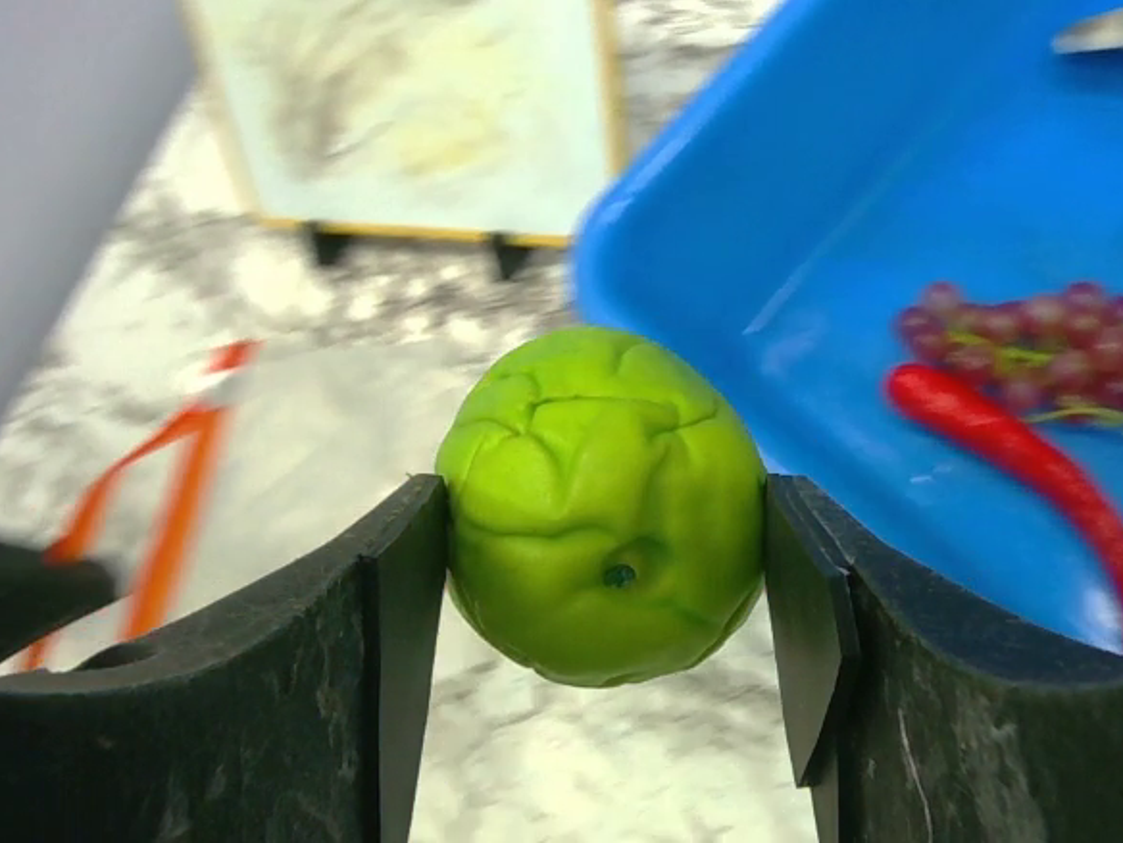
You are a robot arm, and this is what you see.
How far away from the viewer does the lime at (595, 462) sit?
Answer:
12.9 centimeters.
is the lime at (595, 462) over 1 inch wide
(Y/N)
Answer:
Y.
